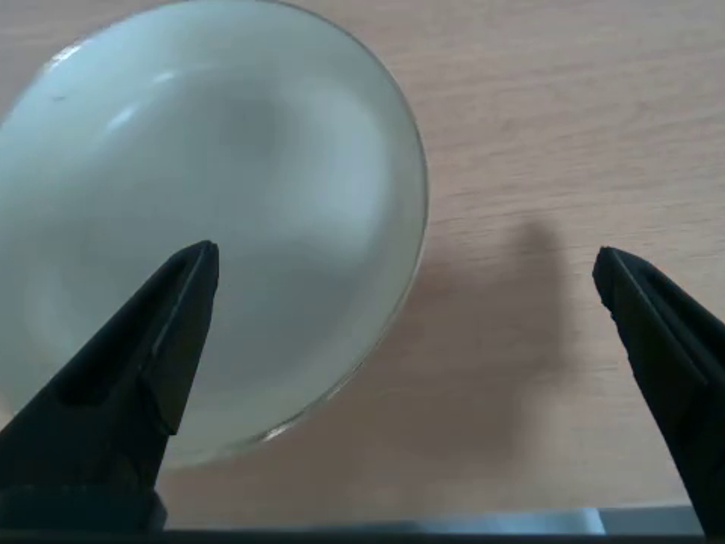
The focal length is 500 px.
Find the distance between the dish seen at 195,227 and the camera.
0.182 metres
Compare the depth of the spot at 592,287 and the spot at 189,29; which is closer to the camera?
The spot at 592,287
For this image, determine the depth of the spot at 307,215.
0.178 metres
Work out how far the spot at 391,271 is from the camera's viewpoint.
0.166 metres
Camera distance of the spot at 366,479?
0.147 metres
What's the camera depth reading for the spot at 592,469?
0.141 metres
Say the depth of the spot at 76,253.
0.184 metres
